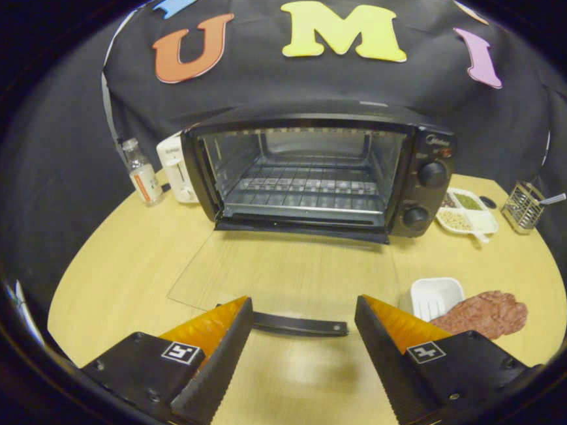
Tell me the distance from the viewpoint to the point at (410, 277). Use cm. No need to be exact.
24 cm
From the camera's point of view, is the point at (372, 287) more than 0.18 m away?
yes
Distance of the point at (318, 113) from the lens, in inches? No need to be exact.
8 in
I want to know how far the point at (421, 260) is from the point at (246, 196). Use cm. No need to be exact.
31 cm
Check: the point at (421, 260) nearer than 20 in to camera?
yes
